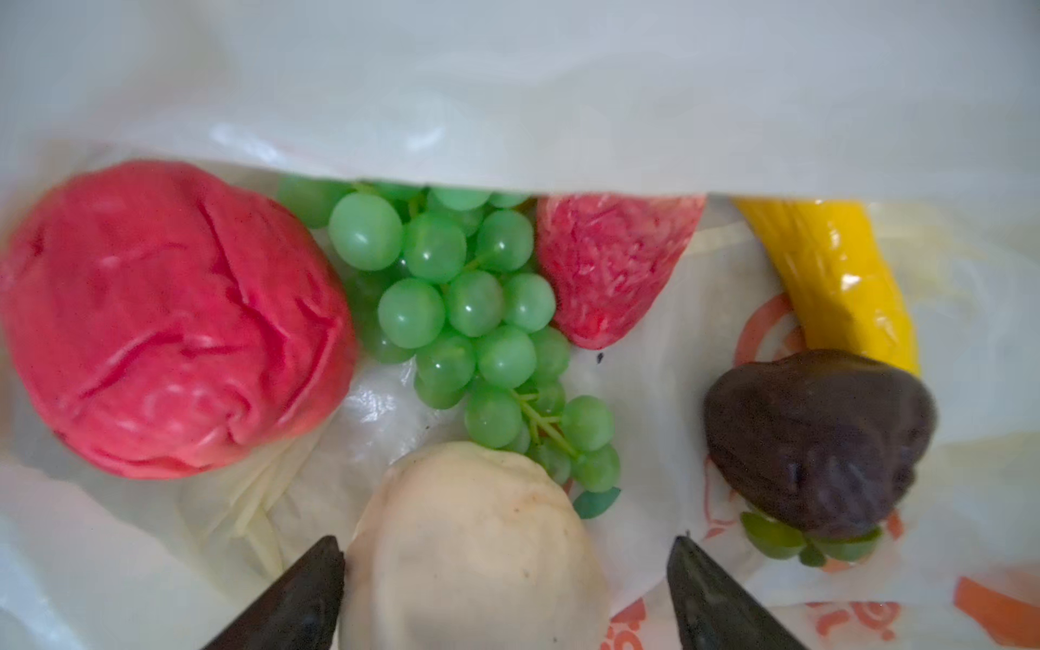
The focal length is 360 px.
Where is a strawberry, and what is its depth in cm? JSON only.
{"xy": [608, 264], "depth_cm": 11.4}
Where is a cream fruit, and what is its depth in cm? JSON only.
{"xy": [478, 562], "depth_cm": 8.4}
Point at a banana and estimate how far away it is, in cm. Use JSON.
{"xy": [844, 275], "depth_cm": 13.6}
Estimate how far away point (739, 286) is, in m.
0.16
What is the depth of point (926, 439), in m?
0.11
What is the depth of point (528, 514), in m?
0.09
